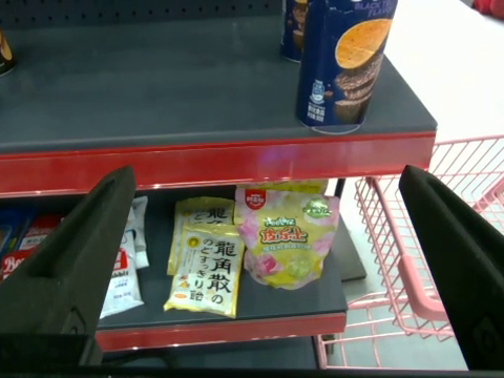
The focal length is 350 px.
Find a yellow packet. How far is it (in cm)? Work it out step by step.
Location: (204, 289)
Edges: (199, 311), (211, 224)
Size in the image = sqrt((211 - 199)^2 + (311 - 224)^2) = 88 px
True size: about 17.5 cm
Depth = focal length * true size / size in the image = 350 * 17.5 / 88 = 69.6 cm
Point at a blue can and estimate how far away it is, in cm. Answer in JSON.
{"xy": [349, 24], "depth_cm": 24.1}
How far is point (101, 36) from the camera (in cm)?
48.7
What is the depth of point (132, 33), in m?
0.496
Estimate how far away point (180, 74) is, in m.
0.403
